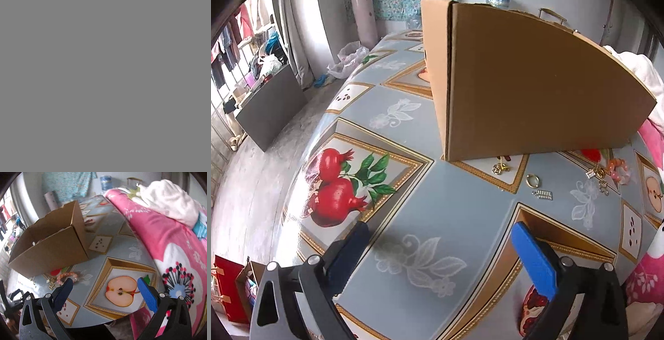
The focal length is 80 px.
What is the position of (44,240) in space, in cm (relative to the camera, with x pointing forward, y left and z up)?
(11.3, 11.4, 2.9)

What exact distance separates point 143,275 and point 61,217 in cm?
35.6

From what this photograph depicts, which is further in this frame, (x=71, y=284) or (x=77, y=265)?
(x=77, y=265)

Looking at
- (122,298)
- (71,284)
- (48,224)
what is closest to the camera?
(71,284)

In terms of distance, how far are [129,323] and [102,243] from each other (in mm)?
217

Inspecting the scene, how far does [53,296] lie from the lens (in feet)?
0.203

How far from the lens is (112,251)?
0.207m

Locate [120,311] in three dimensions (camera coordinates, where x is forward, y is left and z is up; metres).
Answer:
(0.129, -0.029, -0.110)

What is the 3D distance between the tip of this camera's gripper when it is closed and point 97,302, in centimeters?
6.5

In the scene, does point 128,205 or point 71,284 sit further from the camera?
point 128,205

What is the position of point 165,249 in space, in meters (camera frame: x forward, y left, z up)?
(0.162, -0.153, 0.020)

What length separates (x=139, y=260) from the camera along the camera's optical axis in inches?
7.00

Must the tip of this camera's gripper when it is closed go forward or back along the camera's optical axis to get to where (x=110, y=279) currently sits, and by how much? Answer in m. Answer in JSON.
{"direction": "forward", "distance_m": 0.041}

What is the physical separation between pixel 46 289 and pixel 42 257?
0.333 ft

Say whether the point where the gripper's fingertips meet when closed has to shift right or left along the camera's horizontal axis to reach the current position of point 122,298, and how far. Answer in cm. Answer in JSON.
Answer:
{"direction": "right", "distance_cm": 3.2}

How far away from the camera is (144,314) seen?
11.7 centimetres

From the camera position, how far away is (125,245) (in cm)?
21.0

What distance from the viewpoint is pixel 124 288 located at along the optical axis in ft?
0.504

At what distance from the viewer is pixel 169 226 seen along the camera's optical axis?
0.210m

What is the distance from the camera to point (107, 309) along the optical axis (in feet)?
0.444

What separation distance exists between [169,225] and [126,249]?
0.212 m

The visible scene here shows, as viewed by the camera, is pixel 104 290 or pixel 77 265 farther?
pixel 77 265

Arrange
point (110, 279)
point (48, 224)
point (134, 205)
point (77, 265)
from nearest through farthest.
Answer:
point (110, 279) → point (77, 265) → point (48, 224) → point (134, 205)

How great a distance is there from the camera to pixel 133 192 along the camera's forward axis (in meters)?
0.401

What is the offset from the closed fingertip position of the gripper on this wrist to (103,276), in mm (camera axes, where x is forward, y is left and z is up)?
(48, 6, -7)

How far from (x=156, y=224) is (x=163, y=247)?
10.2 centimetres

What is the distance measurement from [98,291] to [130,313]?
0.084 metres
